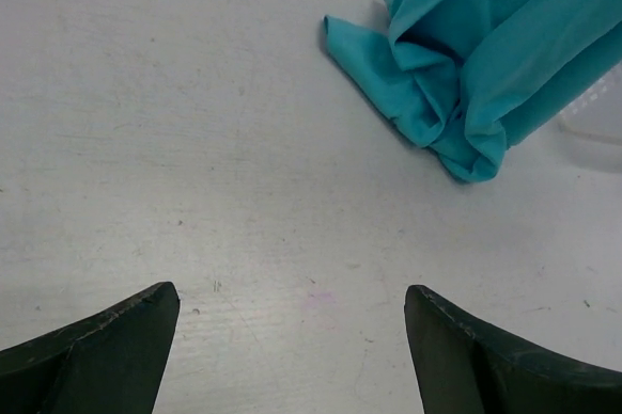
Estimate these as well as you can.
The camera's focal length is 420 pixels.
Distance from the fingertips to the teal cloth at <475, 65>: 298 mm.
